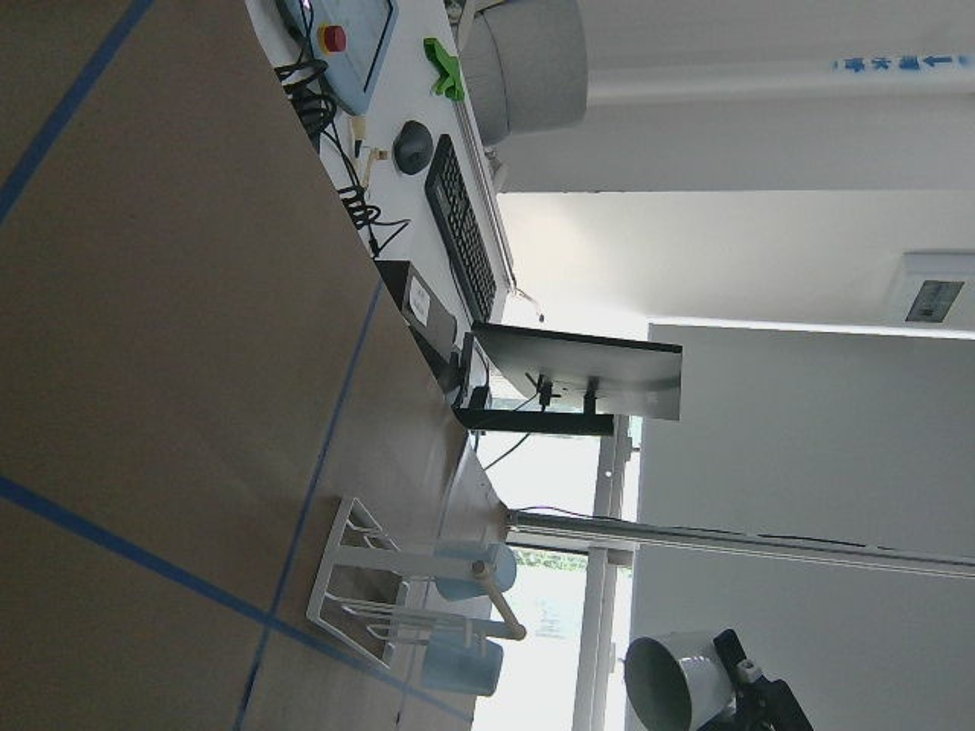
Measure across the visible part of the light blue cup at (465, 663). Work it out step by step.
Actual span ≈ 8.7 cm
Edges: (423, 657), (500, 669)
Apparent span = √((500 - 423)² + (669 - 657)²) = 78 px
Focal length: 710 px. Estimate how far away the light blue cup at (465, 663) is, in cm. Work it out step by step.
Distance = focal length × actual span / apparent span = 710 × 8.7 / 78 = 79.2 cm
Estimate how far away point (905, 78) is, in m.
2.131
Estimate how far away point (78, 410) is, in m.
0.431
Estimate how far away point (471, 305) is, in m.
1.498
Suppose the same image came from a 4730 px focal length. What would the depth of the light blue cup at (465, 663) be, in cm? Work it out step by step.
Distance = focal length × actual span / apparent span = 4730 × 8.7 / 78 = 527.6 cm
